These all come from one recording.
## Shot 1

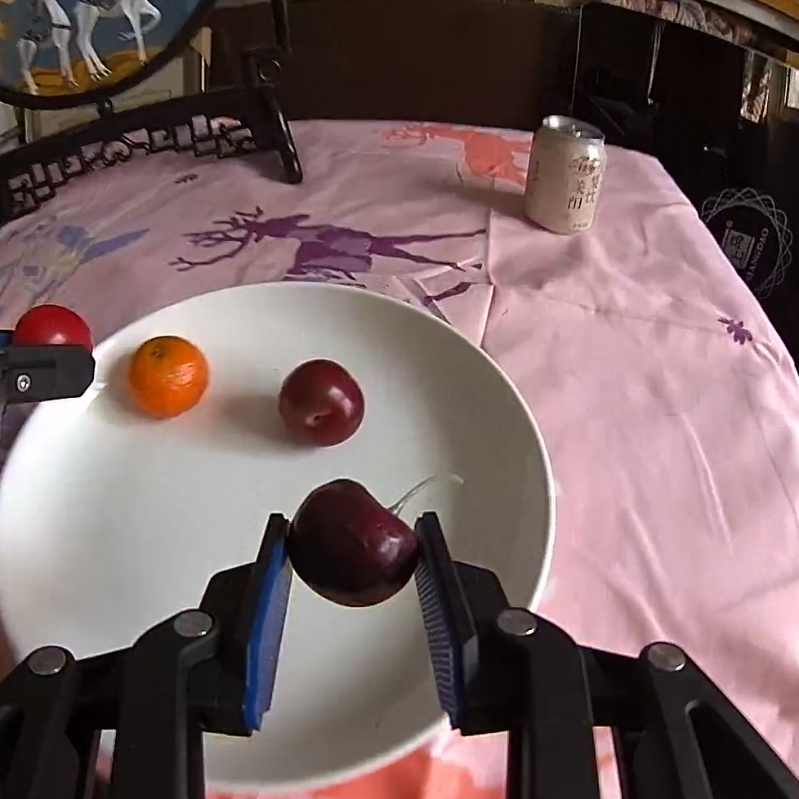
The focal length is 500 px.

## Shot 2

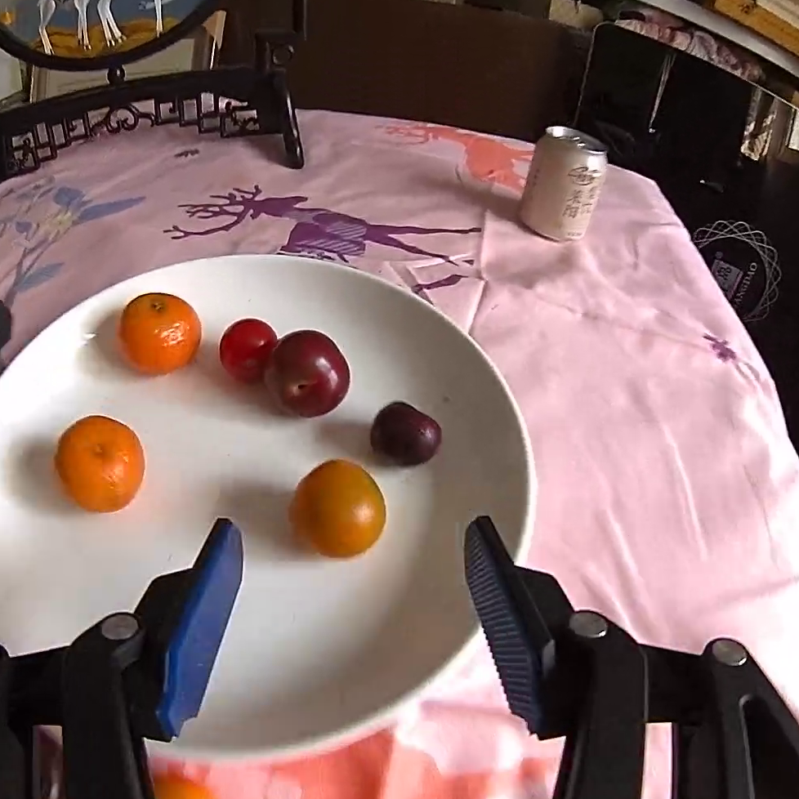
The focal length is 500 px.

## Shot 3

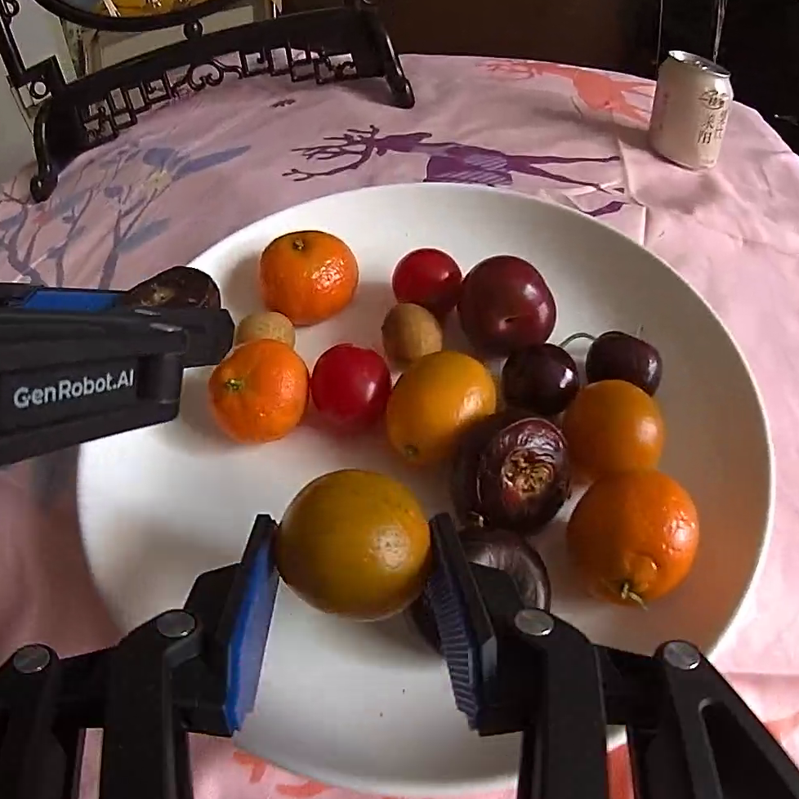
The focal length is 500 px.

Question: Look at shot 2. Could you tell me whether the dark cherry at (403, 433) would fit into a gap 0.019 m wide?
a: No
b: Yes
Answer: a

